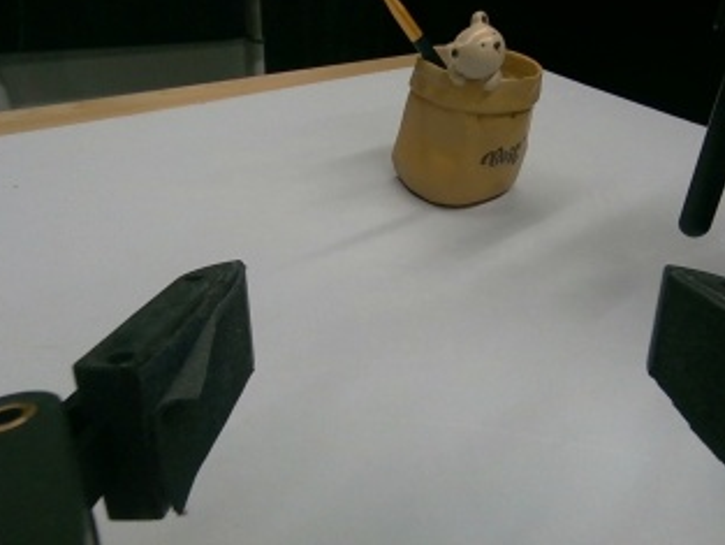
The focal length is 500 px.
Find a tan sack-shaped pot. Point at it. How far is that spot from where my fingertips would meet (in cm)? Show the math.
Where the fingertips would meet: at (444, 300), depth ≈ 11.4 cm
Tan sack-shaped pot: at (459, 144), depth ≈ 28.5 cm
Ahead = object depth − fingertip depth = 28.5 − 11.4 = 17.1 cm
Right of the fingertips ≈ 2.4 cm
Down from the fingertips ≈ -7.7 cm
Total distance = √(ahead² + right² + down²) = √(17.1² + 2.4² + (-7.7)²) = 18.9 cm
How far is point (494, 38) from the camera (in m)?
0.251
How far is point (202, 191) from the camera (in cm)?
29.7
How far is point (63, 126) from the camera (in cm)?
34.3
